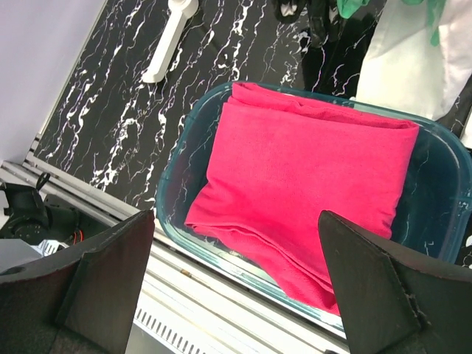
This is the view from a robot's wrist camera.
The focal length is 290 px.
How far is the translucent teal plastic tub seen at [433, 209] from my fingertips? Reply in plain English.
The gap between the jaw tips and the translucent teal plastic tub is about 31.1 cm.
